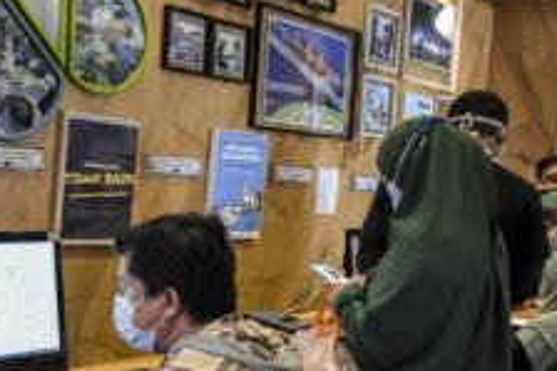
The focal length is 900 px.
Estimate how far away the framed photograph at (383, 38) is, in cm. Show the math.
Edge pixels: (383, 6), (381, 71)
Real span ≈ 29.1 cm
Apparent span = √((383 - 381)² + (71 - 6)²) = 65 px
Depth = focal length · real span / apparent span = 900 · 29.1 / 65 = 402.9 cm
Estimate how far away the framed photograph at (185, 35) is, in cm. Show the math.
Edge pixels: (182, 8), (183, 72)
Real span ≈ 21.0 cm
Apparent span = √((183 - 182)² + (72 - 8)²) = 64 px
Depth = focal length · real span / apparent span = 900 · 21.0 / 64 = 295.3 cm
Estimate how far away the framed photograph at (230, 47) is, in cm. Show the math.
Edge pixels: (230, 22), (230, 80)
Real span ≈ 20.6 cm
Apparent span = 80 - 22 = 58 px
Depth = focal length · real span / apparent span = 900 · 20.6 / 58 = 319.7 cm
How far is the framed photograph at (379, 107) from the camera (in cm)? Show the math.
Edge pixels: (379, 77), (375, 138)
Real span ≈ 27.8 cm
Apparent span = √((379 - 375)² + (138 - 77)²) = 61 px
Depth = focal length · real span / apparent span = 900 · 27.8 / 61 = 410.2 cm
